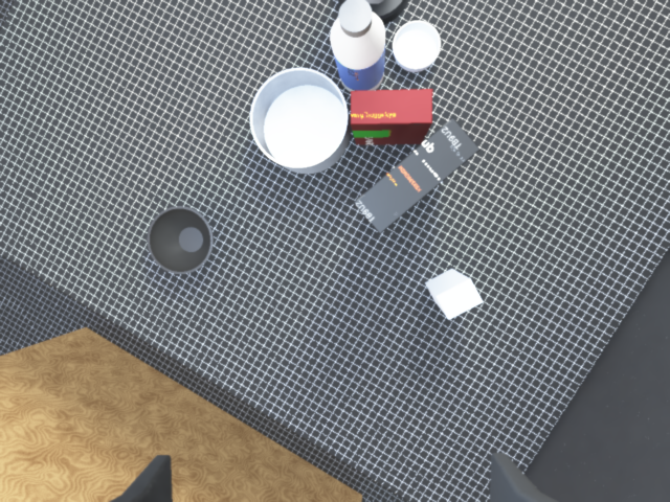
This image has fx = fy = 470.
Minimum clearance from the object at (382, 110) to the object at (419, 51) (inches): 2.0
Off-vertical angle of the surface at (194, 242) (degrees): 90
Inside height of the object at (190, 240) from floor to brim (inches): 1.3
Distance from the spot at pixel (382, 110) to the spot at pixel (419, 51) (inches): 6.0
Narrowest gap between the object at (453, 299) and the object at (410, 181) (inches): 3.3
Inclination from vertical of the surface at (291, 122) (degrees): 90
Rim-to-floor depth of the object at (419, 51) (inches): 0.7
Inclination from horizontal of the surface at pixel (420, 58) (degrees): 0
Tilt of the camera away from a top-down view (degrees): 6
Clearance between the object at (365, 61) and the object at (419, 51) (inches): 0.5
